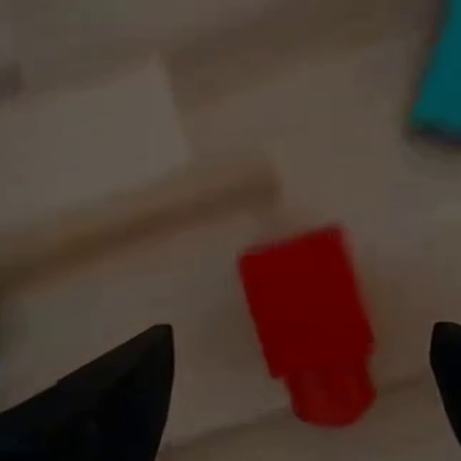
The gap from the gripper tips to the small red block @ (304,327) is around 0.021 meters.
